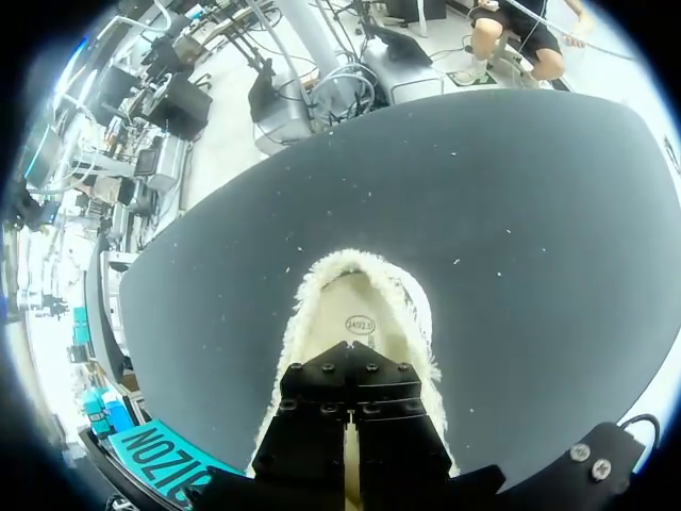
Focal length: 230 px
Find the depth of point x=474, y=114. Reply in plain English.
Point x=474, y=114 sits 13.3 cm from the camera.

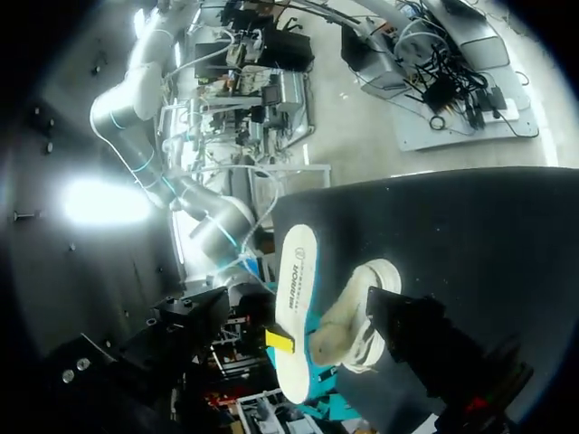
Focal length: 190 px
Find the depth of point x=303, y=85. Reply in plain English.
Point x=303, y=85 sits 157.6 cm from the camera.

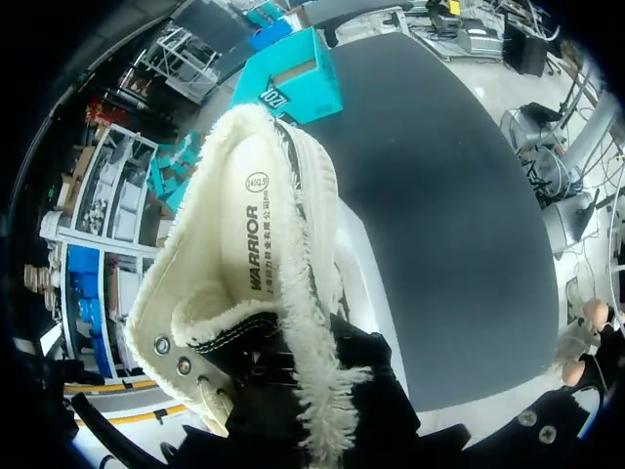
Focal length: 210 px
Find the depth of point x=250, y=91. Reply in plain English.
Point x=250, y=91 sits 53.5 cm from the camera.

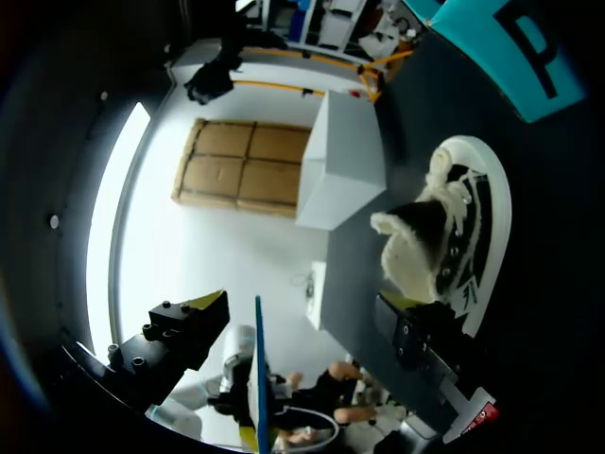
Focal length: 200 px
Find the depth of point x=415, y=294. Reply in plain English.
Point x=415, y=294 sits 18.9 cm from the camera.

